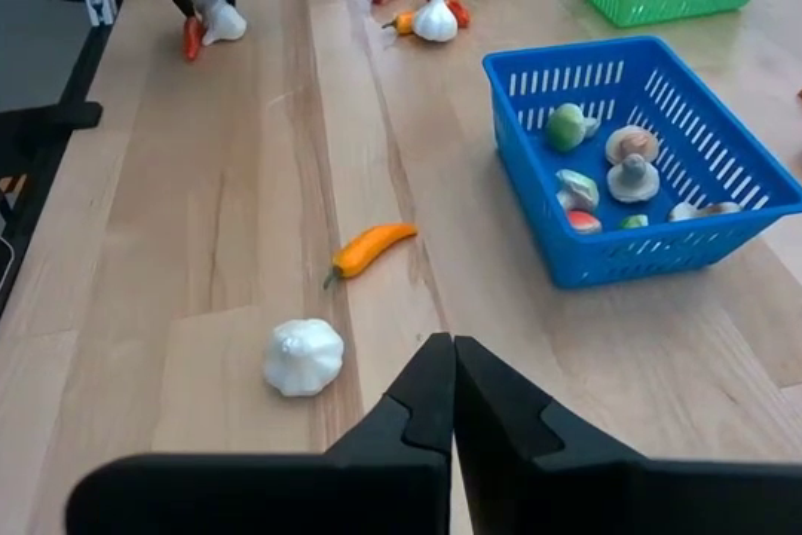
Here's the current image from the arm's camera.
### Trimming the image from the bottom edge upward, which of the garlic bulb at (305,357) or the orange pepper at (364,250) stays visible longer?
the orange pepper

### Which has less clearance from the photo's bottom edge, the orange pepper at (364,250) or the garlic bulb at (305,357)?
the garlic bulb

